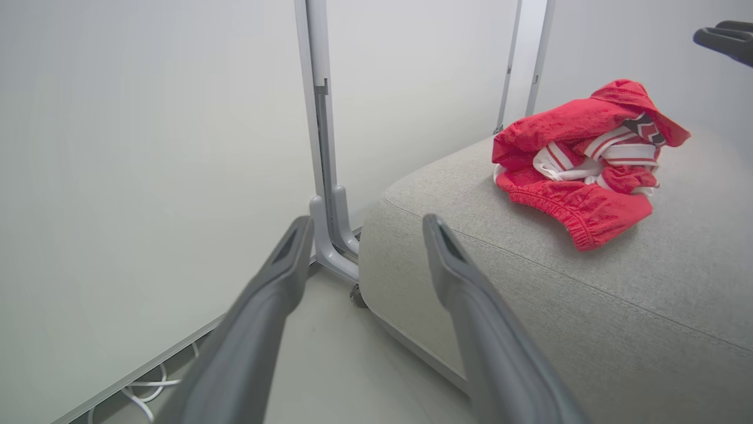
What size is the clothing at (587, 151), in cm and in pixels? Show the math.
Physical size ≈ 16.0 cm
Edge pixels: (558, 106), (635, 223)
Apparent size = √((635 - 558)² + (223 - 106)²) = 140 px
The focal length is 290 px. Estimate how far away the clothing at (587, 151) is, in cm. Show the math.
Depth = focal length × physical size / apparent size = 290 × 16.0 / 140 = 33.1 cm
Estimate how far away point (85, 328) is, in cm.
41.0
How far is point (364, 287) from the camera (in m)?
0.54
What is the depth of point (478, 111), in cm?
131.4
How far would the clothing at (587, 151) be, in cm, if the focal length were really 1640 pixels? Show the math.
Depth = focal length × physical size / apparent size = 1640 × 16.0 / 140 = 187.4 cm
